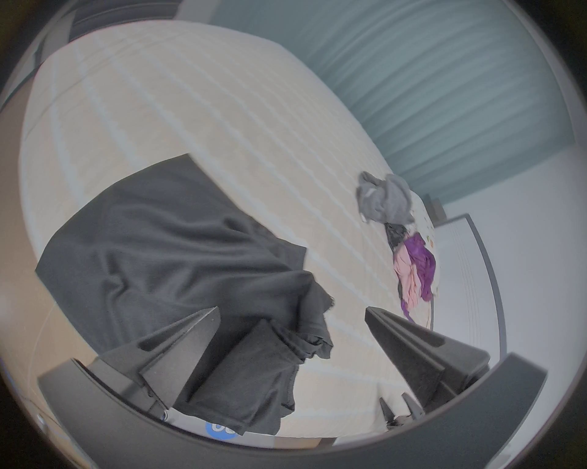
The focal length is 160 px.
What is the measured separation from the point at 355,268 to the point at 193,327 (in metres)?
0.313

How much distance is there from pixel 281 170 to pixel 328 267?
18.9cm

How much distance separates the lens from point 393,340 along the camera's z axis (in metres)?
0.060

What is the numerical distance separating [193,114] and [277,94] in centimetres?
29.3

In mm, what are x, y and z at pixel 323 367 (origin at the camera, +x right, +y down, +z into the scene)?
(48, 206, 199)

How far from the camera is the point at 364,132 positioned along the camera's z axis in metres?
0.917

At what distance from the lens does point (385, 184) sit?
0.413m

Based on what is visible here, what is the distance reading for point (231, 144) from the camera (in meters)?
0.217

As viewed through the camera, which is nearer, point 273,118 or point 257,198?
point 257,198

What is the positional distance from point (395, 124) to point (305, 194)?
142.4cm

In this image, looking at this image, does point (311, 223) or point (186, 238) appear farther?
point (311, 223)

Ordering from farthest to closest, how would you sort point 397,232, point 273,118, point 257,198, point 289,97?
point 397,232, point 289,97, point 273,118, point 257,198

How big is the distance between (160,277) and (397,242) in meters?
0.625

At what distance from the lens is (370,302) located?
12.62 inches

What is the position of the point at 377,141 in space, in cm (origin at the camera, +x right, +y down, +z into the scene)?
(77.0, -84.7, 120.9)

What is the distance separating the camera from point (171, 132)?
0.521 ft

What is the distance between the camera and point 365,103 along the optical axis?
3.389ft

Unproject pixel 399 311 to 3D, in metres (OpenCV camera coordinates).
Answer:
(0.340, 0.245, 0.419)

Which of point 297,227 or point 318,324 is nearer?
point 318,324

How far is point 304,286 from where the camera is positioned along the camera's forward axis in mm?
201

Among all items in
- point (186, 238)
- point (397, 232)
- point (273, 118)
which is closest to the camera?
point (186, 238)

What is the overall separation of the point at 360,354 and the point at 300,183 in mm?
359

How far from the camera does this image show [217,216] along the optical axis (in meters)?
0.158
